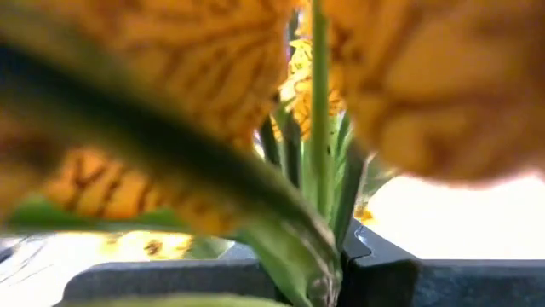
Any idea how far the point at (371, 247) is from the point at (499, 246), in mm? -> 459
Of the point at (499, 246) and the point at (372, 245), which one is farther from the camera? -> point at (499, 246)
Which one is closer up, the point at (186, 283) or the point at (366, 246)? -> point at (186, 283)
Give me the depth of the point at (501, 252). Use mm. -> 383
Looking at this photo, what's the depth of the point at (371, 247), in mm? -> 64
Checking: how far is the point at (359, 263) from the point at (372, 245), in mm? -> 11
